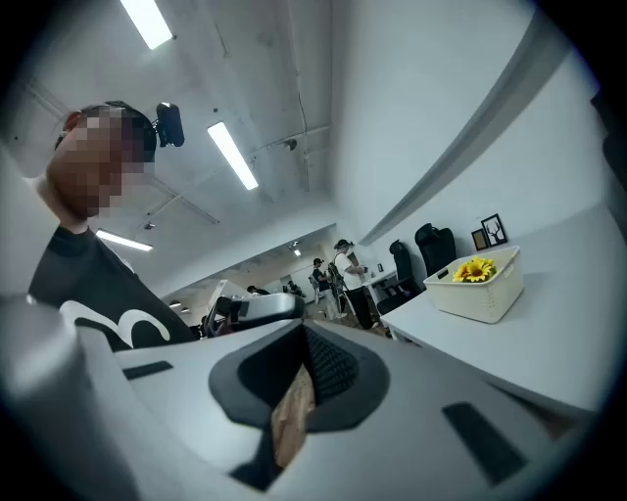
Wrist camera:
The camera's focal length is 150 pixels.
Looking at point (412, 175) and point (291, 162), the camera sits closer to point (412, 175).
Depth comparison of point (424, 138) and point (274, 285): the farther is point (274, 285).
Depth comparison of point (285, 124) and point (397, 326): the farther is point (285, 124).
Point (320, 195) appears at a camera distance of 3.26 metres.
